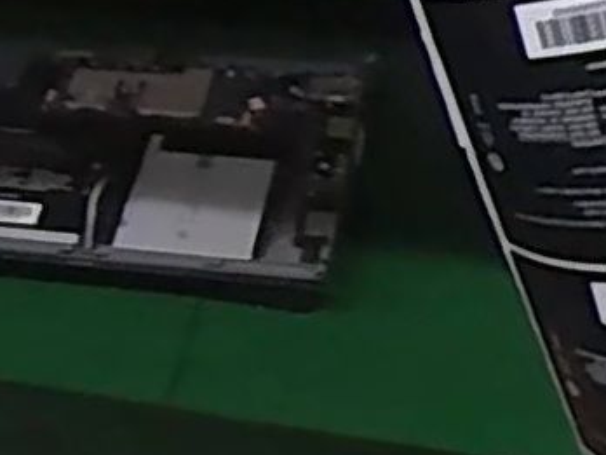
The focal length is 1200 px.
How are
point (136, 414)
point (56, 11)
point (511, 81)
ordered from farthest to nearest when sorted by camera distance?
point (56, 11)
point (136, 414)
point (511, 81)

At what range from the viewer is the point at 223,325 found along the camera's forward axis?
0.610 meters

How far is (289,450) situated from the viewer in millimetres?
548

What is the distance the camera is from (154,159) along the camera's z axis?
660 mm

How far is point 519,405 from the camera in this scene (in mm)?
562

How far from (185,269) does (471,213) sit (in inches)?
5.97

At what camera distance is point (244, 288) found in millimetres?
615

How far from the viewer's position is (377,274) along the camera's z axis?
622mm

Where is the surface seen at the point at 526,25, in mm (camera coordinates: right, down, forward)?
(55, -50, 295)

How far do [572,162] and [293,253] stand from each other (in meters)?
0.310

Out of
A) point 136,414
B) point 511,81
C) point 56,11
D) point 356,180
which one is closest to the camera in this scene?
point 511,81

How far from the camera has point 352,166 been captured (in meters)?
0.655

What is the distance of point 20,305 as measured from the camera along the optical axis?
2.066 feet

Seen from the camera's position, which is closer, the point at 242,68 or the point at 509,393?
the point at 509,393

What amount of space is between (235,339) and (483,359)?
12.3cm

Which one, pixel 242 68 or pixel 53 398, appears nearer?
pixel 53 398

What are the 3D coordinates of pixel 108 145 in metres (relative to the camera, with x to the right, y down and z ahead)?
(-0.109, -0.046, 0.672)

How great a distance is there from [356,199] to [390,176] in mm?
25

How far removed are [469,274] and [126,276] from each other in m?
0.178

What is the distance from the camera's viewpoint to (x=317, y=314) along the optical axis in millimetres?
611

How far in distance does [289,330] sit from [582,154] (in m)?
0.315

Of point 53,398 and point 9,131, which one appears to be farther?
point 9,131

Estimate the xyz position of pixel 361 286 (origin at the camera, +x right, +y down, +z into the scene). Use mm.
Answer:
(30, 30, 618)
